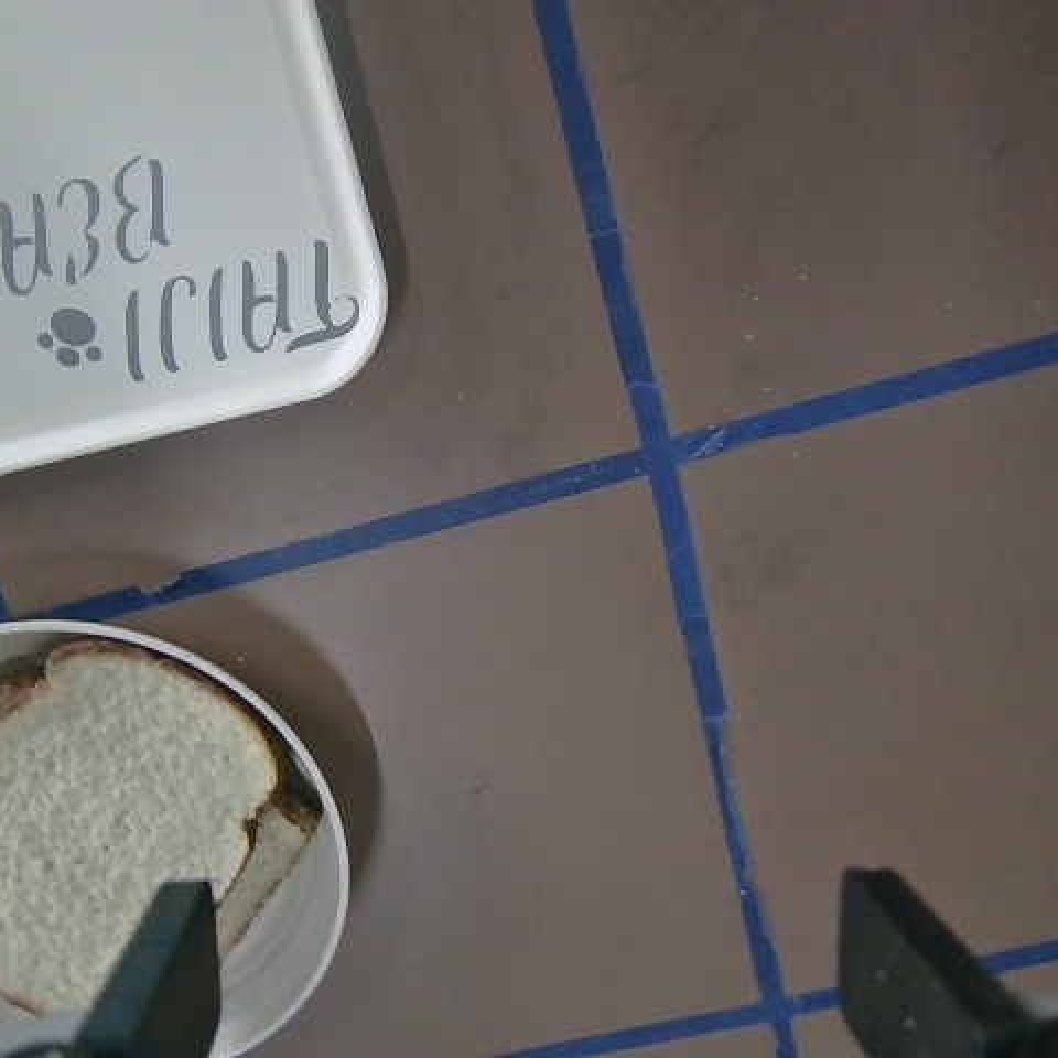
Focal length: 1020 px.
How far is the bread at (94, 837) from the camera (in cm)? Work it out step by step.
True size ≈ 13.6 cm
Edges: (4, 997), (188, 673)
Size in pixels = √((188 − 4)² + (997 − 673)²) = 373 px
Distance = focal length × true size / size in pixels = 1020 × 13.6 / 373 = 37.2 cm
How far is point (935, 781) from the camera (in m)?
0.38
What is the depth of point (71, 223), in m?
0.33
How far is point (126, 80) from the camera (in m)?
0.32
